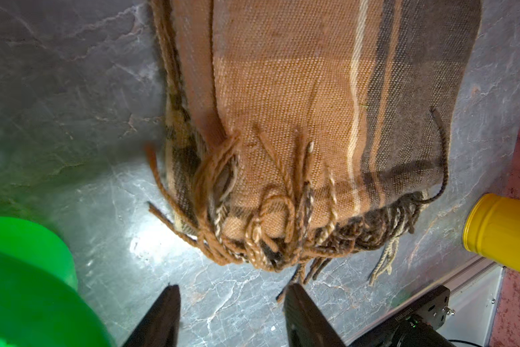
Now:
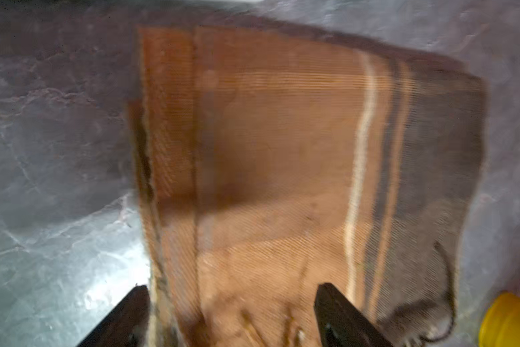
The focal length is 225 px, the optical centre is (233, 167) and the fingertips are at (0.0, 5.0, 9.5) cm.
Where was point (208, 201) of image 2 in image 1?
out of view
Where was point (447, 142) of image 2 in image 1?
out of view
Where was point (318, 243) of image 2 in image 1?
[326, 69]
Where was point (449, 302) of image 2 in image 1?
[442, 167]
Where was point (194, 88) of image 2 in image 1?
out of view
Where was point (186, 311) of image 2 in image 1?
[203, 110]
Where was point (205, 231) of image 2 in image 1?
[220, 30]
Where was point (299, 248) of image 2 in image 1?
[308, 70]
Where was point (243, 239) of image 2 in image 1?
[255, 52]
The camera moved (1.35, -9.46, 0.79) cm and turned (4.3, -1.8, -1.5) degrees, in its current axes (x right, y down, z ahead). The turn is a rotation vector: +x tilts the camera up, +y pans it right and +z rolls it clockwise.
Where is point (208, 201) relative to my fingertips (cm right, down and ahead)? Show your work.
In image 1: out of view, so can't triangulate
Depth ≈ 12.1 cm
Right of the camera = (x − centre x) × depth ÷ focal length = (208 − 233) × 12.1 ÷ 225 = -1.3 cm
Down from the camera = (y − centre y) × depth ÷ focal length = (201 − 167) × 12.1 ÷ 225 = 1.8 cm
Offset = (right, down, depth) − fingertips = (-1.3, 1.8, 12.1) − (0.0, 5.0, 9.5) = (-1.3, -3.2, 2.6) cm
Between the fingers? no
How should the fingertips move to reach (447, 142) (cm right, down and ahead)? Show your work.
In image 1: out of view, so can't triangulate
Depth ≈ 17.5 cm
Right of the camera ≈ 16.7 cm
Down from the camera ≈ -1.8 cm
Offset = (right, down, depth) − fingertips = (16.7, -1.8, 17.5) − (0.0, 5.0, 9.5) = (16.7, -6.8, 8.0) cm
Between the fingers? no
